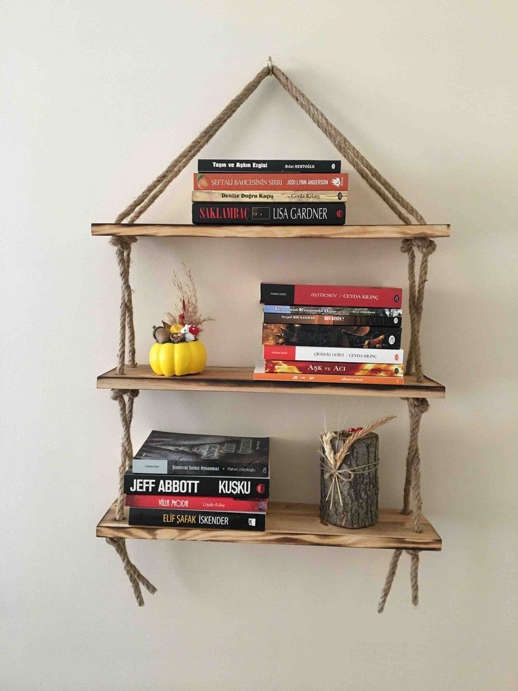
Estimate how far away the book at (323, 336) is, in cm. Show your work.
Edge pixels: (262, 334), (401, 339)
True size ~ 29.3 cm
Size in the image = sqrt((401 - 262)**2 + (339 - 334)**2) = 139 px
Focal length ~ 560 px
Depth = focal length * true size / size in the image = 560 * 29.3 / 139 = 118.0 cm
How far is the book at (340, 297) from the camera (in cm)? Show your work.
Edge pixels: (259, 294), (402, 298)
True size ~ 30.1 cm
Size in the image = sqrt((402 - 259)**2 + (298 - 294)**2) = 143 px
Depth = focal length * true size / size in the image = 560 * 30.1 / 143 = 117.9 cm
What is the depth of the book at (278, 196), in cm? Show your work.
Edge pixels: (191, 196), (347, 196)
True size ~ 32.0 cm
Size in the image = 347 - 191 = 156 px
Depth = focal length * true size / size in the image = 560 * 32.0 / 156 = 114.9 cm
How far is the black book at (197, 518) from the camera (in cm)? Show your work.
Edge pixels: (128, 516), (265, 522)
True size ~ 29.6 cm
Size in the image = sqrt((265 - 128)**2 + (522 - 516)**2) = 137 px
Depth = focal length * true size / size in the image = 560 * 29.6 / 137 = 121.0 cm
